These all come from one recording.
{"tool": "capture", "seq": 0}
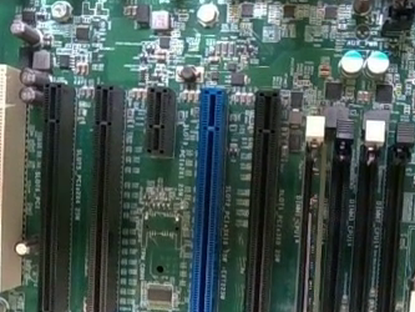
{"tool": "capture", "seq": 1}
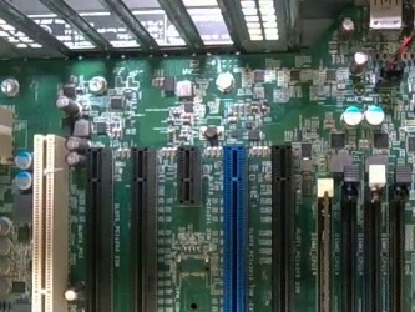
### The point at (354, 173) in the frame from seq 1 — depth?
Looks like 0.191 m.

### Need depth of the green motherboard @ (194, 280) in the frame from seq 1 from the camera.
Maybe 0.217 m.

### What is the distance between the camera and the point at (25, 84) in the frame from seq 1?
Roughly 0.243 m.

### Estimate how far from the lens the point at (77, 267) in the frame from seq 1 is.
The point at (77, 267) in the frame from seq 1 sits about 0.226 m away.

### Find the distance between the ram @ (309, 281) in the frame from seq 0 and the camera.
Close to 0.182 m.

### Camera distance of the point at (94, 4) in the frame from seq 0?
That's 0.207 m.

